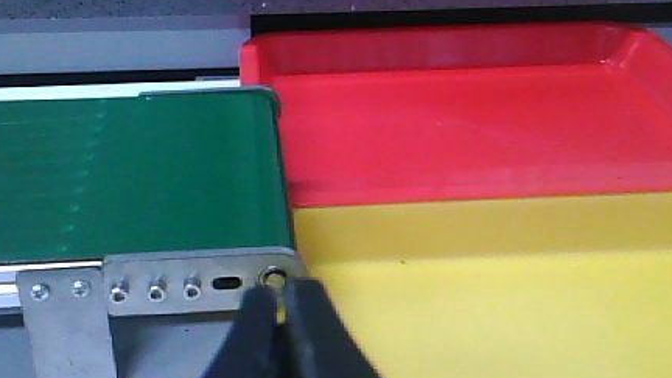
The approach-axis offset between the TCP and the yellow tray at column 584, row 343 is 7.9 in.
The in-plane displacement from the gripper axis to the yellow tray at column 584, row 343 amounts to 5.3 in right and 5.6 in down.
